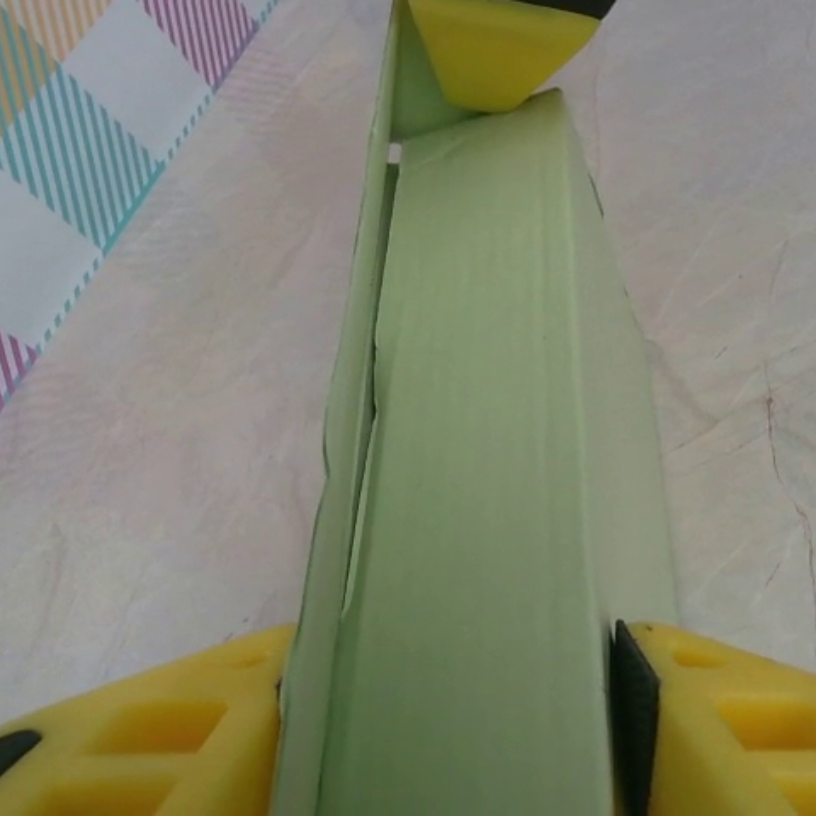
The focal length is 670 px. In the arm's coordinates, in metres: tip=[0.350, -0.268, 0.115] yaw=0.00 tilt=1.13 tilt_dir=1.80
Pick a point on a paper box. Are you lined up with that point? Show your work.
Paper box: at (492, 476)
Spot straight below the gripper: (470, 662)
Error right in the image ≈ 0.010 m
Error up in the image ≈ 0.022 m
Image right, in the arm's axes = (cos(yaw), sin(yaw)) = (cos(0.00), sin(0.00)) = (1.000, 0.000)
Image up, in the arm's axes = (-sin(yaw), cos(yaw)) = (0.000, 1.000)
Move = error right · image right + error up · image up = 0.010 · (1.000, 0.000) + 0.022 · (0.000, 1.000) = (0.010, 0.022) m
Goal = tip + move = (0.350, -0.268) + (0.010, 0.022) = (0.360, -0.246) m
Distance to move = √(0.010² + 0.022²) = 0.024 m
Lined up (within 0.02 m)? 0.024 ≥ 0.02, so no
